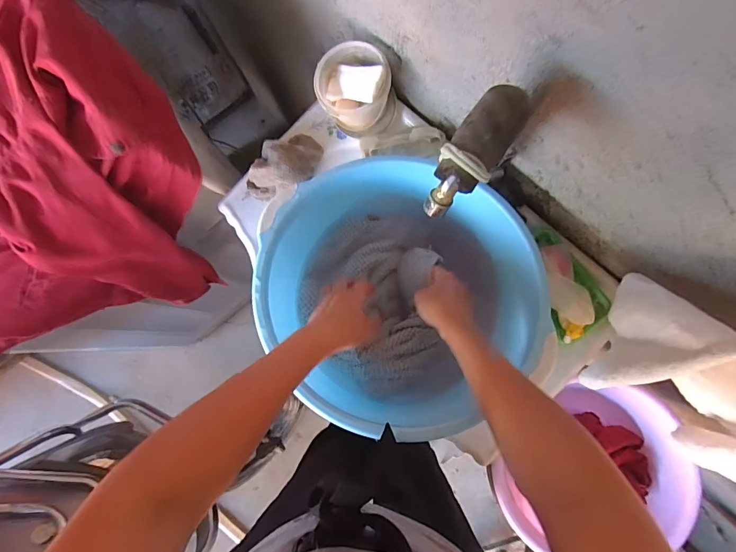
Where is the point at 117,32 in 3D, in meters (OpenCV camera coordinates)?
(-0.708, -0.688, 1.140)

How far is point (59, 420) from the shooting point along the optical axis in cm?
164.4

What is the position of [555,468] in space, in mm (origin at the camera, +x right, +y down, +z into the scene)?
(150, 154, 323)

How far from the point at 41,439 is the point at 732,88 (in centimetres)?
116.0

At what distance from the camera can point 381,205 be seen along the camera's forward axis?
2.060 feet

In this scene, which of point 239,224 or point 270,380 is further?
point 239,224

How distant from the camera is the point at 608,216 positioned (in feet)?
1.733

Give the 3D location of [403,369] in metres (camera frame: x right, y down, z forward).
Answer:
(0.050, 0.134, 0.576)

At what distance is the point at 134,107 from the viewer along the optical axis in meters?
0.537

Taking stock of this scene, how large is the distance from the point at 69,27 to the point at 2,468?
765 millimetres

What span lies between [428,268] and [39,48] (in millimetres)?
576

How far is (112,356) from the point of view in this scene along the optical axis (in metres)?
1.454

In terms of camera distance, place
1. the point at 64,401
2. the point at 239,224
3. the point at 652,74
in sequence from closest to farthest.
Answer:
the point at 652,74
the point at 239,224
the point at 64,401

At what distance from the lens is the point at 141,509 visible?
0.871 ft

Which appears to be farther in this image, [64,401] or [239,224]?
[64,401]

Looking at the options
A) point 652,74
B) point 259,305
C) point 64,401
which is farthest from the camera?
point 64,401

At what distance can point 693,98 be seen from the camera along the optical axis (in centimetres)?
32.9

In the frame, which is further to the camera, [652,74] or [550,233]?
[550,233]

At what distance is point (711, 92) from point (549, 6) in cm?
15.3

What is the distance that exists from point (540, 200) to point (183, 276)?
25.83 inches

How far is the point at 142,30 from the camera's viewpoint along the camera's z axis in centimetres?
118.7

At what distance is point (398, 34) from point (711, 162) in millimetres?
415

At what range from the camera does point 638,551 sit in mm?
262
